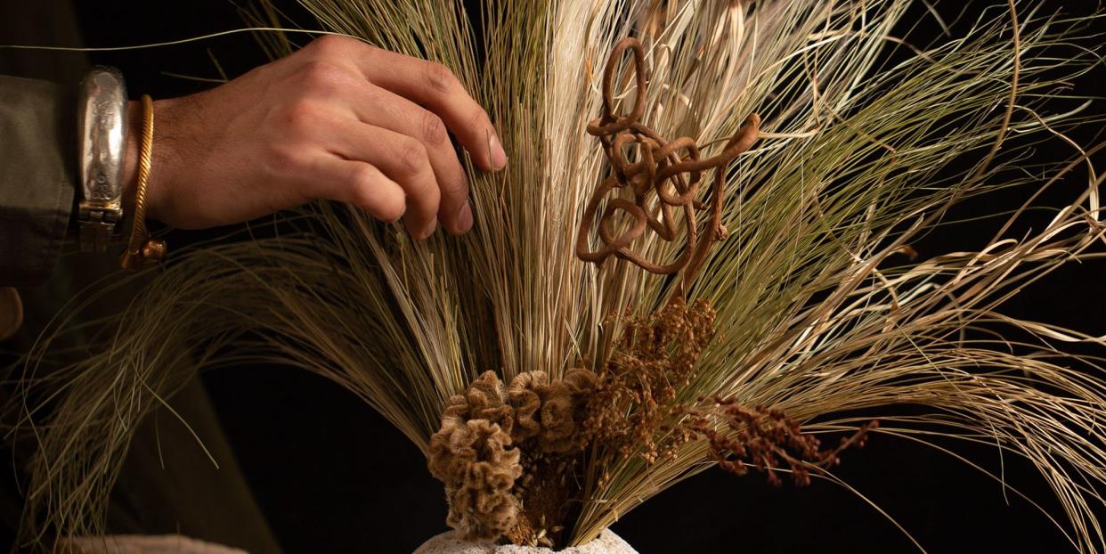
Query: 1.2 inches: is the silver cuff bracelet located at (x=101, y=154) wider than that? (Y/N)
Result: N
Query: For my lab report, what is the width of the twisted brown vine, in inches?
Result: 2.3 inches
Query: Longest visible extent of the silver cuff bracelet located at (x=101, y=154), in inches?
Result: 2.7 inches
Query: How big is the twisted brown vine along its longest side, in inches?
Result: 3.3 inches
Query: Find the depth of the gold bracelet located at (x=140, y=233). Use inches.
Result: 22.7 inches
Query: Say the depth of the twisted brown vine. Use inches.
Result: 19.6 inches
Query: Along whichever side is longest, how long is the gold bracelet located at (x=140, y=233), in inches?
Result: 2.6 inches
